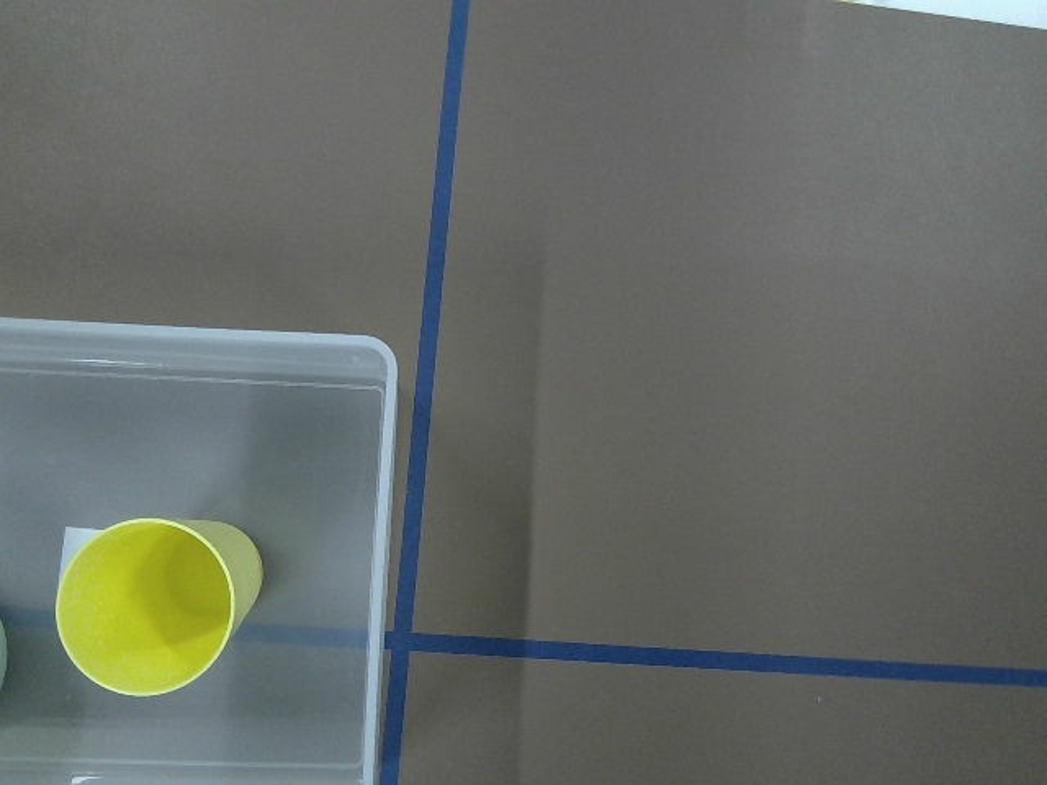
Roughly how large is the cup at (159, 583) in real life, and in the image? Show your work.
True size ≈ 8.6 cm
Edges: (159, 519), (159, 694)
Size in pixels = 694 − 519 = 175 px
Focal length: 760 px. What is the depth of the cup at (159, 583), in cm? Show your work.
Depth = focal length × true size ÷ size in pixels = 760 × 8.6 ÷ 175 = 37.3 cm
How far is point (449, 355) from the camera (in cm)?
43.4
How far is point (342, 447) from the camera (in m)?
0.426
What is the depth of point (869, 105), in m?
0.464
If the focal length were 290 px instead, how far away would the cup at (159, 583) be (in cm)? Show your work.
Depth = focal length × true size ÷ size in pixels = 290 × 8.6 ÷ 175 = 14.3 cm
